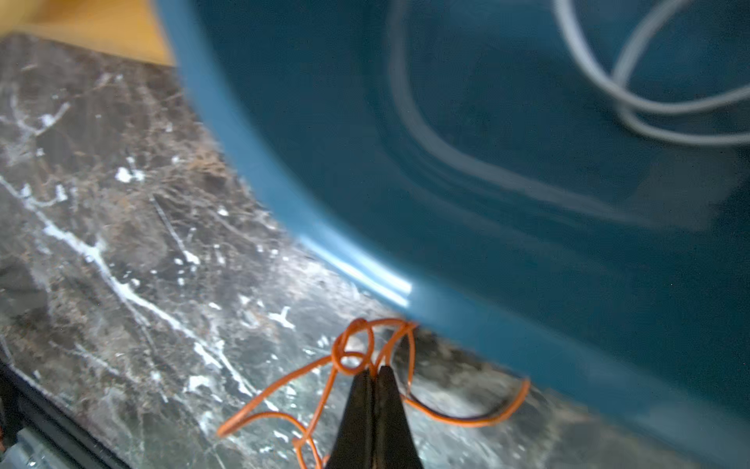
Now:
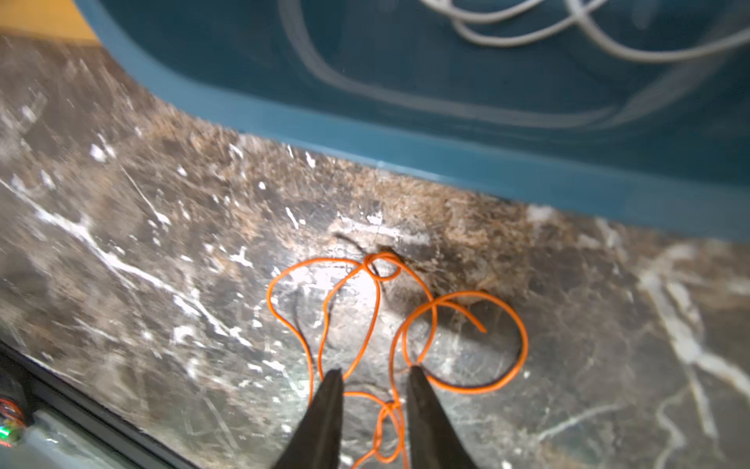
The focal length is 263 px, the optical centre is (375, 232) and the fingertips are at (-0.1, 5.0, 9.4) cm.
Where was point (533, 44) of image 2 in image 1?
[716, 148]
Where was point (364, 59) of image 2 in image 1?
[484, 130]
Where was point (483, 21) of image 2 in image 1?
[658, 112]
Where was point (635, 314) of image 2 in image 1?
out of view
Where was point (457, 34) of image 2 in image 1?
[618, 120]
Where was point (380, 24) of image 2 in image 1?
[521, 93]
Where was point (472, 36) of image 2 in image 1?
[639, 127]
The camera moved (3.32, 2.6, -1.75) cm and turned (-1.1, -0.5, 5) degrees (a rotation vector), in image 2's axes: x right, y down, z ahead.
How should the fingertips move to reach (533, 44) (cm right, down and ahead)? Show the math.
Same point in image 1: (716, 148)
Lens distortion: small
Corrected for the turn = (716, 148) rotated by (1.1, 0.5, -5) degrees = (716, 111)
Parallax in x = 716 - 533 = 183 px
Pixels from centre = 716 - 375 = 341 px
Depth = (focal length * move right - pixels from centre * move ahead) / parallax = (263 * 3.32 - 341 * (-1.75)) / 183 = (873.16 - (-596.75)) / 183 = 1469.91 / 183 = 8.0 cm
Right of the camera ~ 4.8 cm
Down from the camera ~ -5.4 cm
Offset = (right, down, depth) - fingertips = (4.8, -5.4, 8.0) - (-0.1, 5.0, 9.4) = (4.9, -10.4, -1.4) cm
Between the fingers? no
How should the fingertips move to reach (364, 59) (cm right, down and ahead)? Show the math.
Same point in image 1: (484, 130)
Lens distortion: small
Corrected for the turn = (484, 130) rotated by (1.1, 0.5, -5) degrees = (478, 114)
Parallax in x = 478 - 364 = 114 px
Pixels from centre = 478 - 375 = 103 px
Depth = (focal length * move right - pixels from centre * move ahead) / parallax = (263 * 3.32 - 103 * (-1.75)) / 114 = (873.16 - (-180.25)) / 114 = 1053.41 / 114 = 9.2 cm
Right of the camera ~ -0.4 cm
Down from the camera ~ -5.7 cm
Offset = (right, down, depth) - fingertips = (-0.4, -5.7, 9.2) - (-0.1, 5.0, 9.4) = (-0.3, -10.7, -0.2) cm
Between the fingers? no
